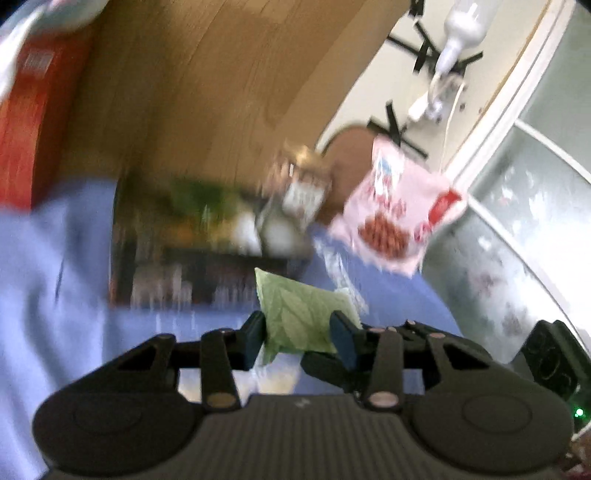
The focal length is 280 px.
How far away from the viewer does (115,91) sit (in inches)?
10.29

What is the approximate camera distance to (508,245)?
537 mm

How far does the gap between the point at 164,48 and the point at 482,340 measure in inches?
33.92

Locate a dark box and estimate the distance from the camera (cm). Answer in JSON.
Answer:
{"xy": [185, 266], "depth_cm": 21.2}

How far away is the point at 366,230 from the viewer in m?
0.54

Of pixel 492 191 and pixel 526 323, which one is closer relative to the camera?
pixel 526 323

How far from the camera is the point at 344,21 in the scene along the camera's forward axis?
1.007 feet

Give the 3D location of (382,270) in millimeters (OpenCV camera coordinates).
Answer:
(162, 35, 543)

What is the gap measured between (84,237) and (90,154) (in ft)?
0.55

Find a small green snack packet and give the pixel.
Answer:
[299,314]

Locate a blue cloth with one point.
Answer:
(48, 281)

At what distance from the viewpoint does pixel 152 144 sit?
348mm

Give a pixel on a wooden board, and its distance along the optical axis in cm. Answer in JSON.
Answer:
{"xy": [207, 81], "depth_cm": 31.7}

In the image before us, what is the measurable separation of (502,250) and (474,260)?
0.272ft

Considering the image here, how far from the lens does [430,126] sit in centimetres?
53.7

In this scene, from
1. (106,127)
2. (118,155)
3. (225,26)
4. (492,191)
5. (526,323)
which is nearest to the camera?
(225,26)

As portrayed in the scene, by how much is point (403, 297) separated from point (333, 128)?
343mm

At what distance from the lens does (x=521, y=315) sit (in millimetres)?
492

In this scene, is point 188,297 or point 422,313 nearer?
point 188,297

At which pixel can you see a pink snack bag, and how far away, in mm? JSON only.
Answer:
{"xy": [395, 218], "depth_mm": 510}

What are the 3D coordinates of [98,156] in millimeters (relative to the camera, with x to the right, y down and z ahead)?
(-304, -145, 308)

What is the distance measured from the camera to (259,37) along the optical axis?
0.29 metres
